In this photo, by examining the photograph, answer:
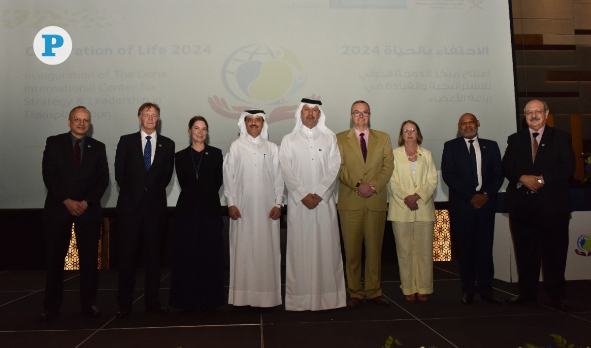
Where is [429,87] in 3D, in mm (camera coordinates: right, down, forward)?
(1569, -1009, 5043)

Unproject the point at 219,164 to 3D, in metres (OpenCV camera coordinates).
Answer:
(-0.62, -0.08, 3.54)

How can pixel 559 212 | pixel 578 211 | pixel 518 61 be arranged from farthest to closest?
pixel 518 61 → pixel 578 211 → pixel 559 212

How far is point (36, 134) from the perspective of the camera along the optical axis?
485 centimetres

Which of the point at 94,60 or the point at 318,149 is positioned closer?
the point at 318,149

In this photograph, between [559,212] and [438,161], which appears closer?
[559,212]

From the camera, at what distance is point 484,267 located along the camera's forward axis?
3.54 meters

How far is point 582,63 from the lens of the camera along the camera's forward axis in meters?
5.86

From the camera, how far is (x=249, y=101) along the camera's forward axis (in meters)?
5.00

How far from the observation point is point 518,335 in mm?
2645

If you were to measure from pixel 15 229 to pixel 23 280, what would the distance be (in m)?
0.97

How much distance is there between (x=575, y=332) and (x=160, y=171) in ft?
10.2

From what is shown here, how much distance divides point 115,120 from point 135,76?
21.4 inches

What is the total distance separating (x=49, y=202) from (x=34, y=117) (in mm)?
2066

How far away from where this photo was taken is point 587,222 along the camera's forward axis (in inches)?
174

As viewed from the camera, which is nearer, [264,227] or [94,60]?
[264,227]

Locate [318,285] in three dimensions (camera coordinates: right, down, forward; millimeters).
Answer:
(182, 864, 3344)

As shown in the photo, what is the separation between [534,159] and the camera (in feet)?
11.2

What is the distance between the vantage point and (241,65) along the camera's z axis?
5008 millimetres

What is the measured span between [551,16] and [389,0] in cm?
248

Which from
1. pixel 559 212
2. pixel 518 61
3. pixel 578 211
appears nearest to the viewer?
pixel 559 212

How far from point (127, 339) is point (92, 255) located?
36.3 inches

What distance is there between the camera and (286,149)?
3.52 metres
